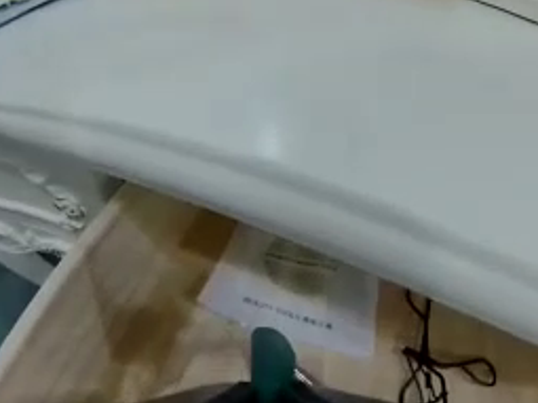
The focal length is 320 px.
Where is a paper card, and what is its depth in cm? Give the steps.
Pixel: (298, 292)
Edges: (216, 266), (374, 324)
Span in pixels = √((374 - 216)² + (324 - 266)²) = 168 px
Real span ≈ 11.0 cm
Depth = focal length × real span / span in pixels = 320 × 11.0 / 168 = 21.0 cm
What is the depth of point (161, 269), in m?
0.20
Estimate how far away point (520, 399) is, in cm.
16.1
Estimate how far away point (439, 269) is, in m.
0.08
